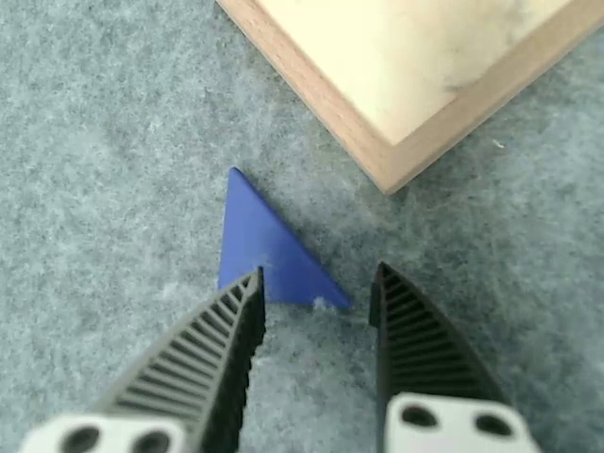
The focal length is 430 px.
How far does the grey carpet at (x=94, y=142) lie from the point of view of this shot in inches? A rough figure will do.
Answer:
7 inches
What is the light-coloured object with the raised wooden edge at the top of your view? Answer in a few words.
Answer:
Possibly a wooden tray or board
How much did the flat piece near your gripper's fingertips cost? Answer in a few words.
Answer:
I can't tell from a photo
If you measured from the camera, would the point at (x=226, y=99) or the small blue triangle at (x=266, y=254) be closer?
Answer:
the small blue triangle at (x=266, y=254)
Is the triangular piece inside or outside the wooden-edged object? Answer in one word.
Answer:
Outside
